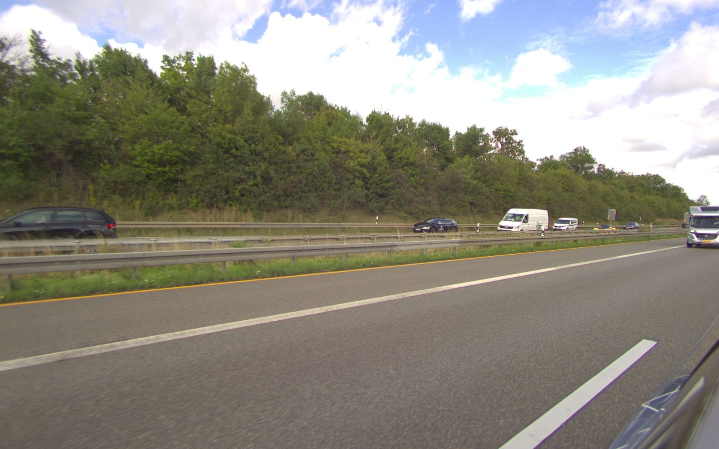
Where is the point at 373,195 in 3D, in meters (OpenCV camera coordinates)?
(1.31, -2.62, 34.94)

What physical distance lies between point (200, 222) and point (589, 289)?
1983 centimetres

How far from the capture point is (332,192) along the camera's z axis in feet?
105

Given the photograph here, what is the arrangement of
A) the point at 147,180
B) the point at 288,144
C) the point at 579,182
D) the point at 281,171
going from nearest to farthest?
the point at 147,180 < the point at 281,171 < the point at 288,144 < the point at 579,182

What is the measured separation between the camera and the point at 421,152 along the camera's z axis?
4426cm

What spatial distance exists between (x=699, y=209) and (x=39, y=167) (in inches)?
1622

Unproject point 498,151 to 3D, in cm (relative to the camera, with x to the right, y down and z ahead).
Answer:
(2250, -1130, 6041)

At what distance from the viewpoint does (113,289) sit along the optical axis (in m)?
7.50

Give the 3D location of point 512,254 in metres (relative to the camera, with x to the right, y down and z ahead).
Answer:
(6.71, 1.28, 16.43)

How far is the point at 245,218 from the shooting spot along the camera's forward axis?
978 inches

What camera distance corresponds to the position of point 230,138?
88.0 feet

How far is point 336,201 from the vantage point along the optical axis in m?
31.6

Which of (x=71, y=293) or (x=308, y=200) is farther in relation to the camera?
(x=308, y=200)

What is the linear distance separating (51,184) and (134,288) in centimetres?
1871

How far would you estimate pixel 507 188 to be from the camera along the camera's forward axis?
52935 mm

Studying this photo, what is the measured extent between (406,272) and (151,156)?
1978 centimetres

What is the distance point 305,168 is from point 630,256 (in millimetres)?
23404

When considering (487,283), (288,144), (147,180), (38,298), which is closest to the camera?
(38,298)

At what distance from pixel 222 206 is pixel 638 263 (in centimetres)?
2294

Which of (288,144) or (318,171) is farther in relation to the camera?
(288,144)

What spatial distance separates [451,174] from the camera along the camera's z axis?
143 feet

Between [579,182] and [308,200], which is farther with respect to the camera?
[579,182]

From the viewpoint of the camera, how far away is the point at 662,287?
880cm
